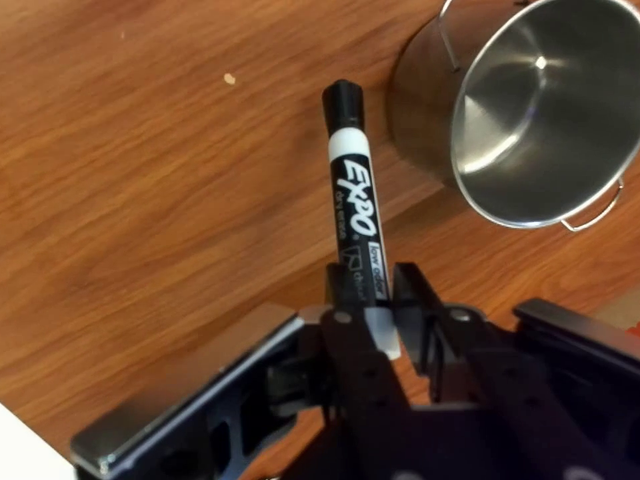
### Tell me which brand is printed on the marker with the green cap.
The marker's cap is black, not green, and the brand printed on it is Expo.

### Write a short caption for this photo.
Robot gripper over a wooden tabletop

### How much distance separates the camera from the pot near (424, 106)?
Approx. 21.6 cm.

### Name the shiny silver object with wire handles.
A metal pot

